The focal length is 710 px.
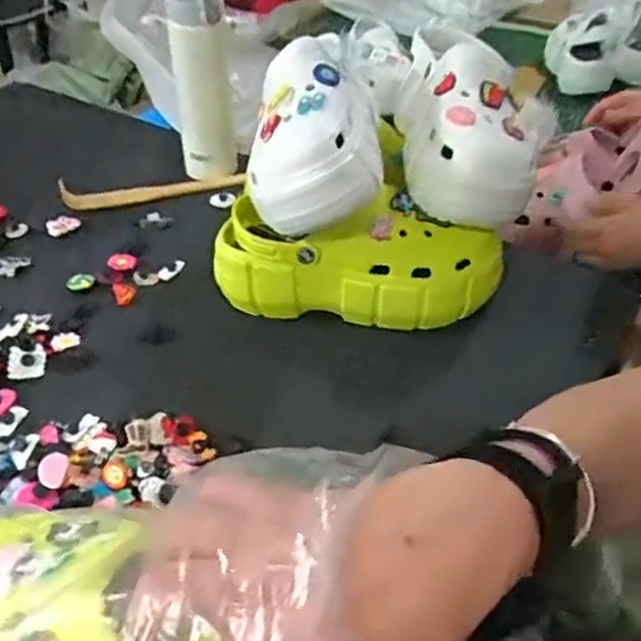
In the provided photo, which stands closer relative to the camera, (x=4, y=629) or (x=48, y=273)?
(x=4, y=629)

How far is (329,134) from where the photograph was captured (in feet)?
1.750

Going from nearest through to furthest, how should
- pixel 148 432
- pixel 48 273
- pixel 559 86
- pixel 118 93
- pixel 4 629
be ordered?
pixel 4 629
pixel 148 432
pixel 48 273
pixel 559 86
pixel 118 93

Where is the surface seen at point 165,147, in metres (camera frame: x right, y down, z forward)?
(-0.223, -0.248, 1.013)

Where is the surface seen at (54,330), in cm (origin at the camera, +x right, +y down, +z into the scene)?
(-24.3, 1.0, 64.7)

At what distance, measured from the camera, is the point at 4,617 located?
0.333 m

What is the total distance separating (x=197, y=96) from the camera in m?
0.819

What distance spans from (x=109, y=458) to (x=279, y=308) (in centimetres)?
20.9

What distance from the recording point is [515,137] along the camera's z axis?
606 millimetres

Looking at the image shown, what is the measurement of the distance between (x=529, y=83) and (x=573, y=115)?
9.0 centimetres

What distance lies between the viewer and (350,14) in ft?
5.723

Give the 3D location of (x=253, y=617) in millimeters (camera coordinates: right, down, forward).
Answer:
(-23, 102, 242)

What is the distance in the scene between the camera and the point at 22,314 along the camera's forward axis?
2.135 ft

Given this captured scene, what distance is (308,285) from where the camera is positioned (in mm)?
629

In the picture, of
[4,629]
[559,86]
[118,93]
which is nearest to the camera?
[4,629]

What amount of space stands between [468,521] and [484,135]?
393mm

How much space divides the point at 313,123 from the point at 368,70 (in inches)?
29.70

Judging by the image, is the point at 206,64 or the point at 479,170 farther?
the point at 206,64

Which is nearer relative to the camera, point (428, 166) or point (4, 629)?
point (4, 629)

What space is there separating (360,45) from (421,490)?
3.611 feet

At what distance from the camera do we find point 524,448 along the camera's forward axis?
0.321 m

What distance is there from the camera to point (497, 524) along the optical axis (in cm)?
28.5

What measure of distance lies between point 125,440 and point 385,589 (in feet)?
1.046
